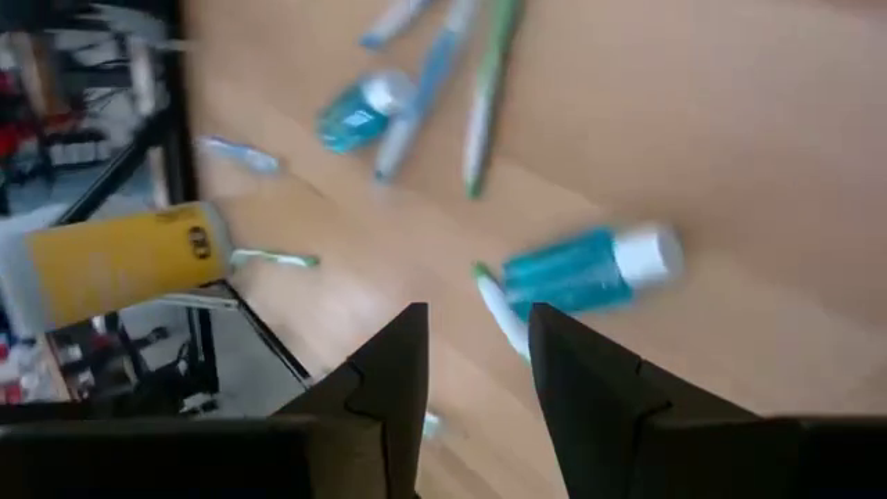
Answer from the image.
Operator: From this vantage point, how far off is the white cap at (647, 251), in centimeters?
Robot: 18.7cm
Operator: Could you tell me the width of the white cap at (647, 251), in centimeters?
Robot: 2.7cm
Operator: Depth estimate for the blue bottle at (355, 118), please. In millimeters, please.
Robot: 297mm
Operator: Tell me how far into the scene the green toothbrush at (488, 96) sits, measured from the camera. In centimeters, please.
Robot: 23.8cm
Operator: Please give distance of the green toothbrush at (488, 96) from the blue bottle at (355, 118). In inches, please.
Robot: 4.0in
